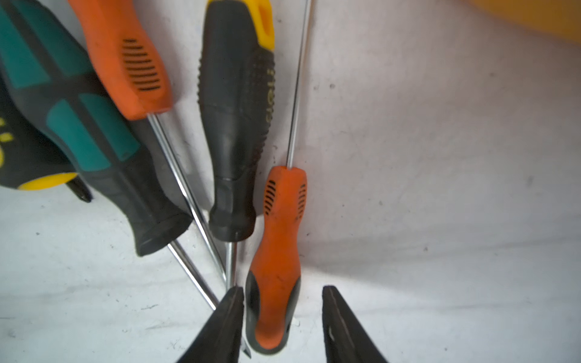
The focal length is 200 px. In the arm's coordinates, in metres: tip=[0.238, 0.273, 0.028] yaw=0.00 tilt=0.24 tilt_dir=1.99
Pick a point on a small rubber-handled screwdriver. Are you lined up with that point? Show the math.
Small rubber-handled screwdriver: at (276, 267)
Spot straight below the gripper: (284, 297)
Offset right in the image ≈ -0.003 m
Offset up in the image ≈ 0.019 m
Image right, in the arm's axes = (cos(yaw), sin(yaw)) = (cos(0.00), sin(0.00)) = (1.000, 0.000)
Image up, in the arm's axes = (-sin(yaw), cos(yaw)) = (0.000, 1.000)
Move = offset right × image right + offset up × image up = -0.003 × (1.000, 0.000) + 0.019 × (0.000, 1.000) = (-0.003, 0.019) m
Goal = tip + move = (0.238, 0.273) + (-0.003, 0.019) = (0.235, 0.292) m
Length of the move = √((-0.003)² + 0.019²) = 0.019 m
Lined up (within 0.02 m)? 0.019 < 0.02, so yes
